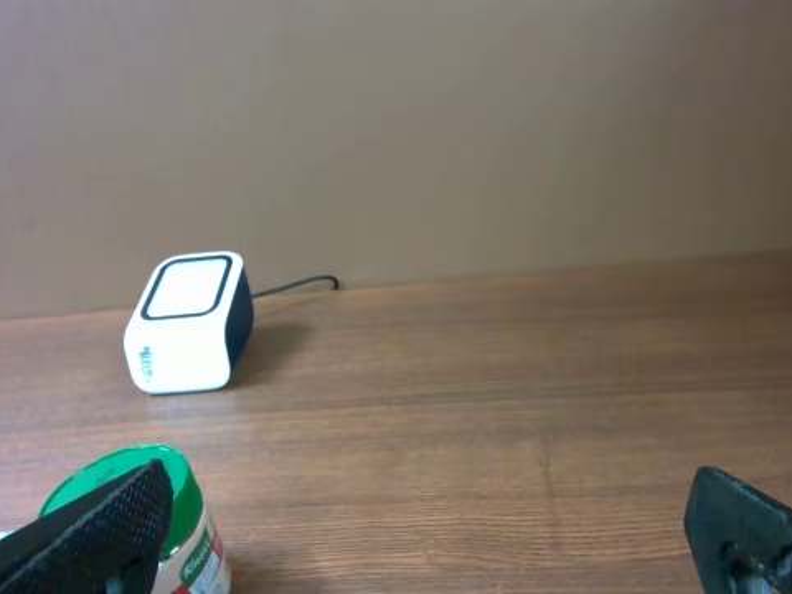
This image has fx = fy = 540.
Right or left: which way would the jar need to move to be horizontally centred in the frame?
right
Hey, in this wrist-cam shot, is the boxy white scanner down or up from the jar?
up
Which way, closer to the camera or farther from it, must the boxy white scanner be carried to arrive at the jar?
closer
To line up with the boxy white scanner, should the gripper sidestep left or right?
left
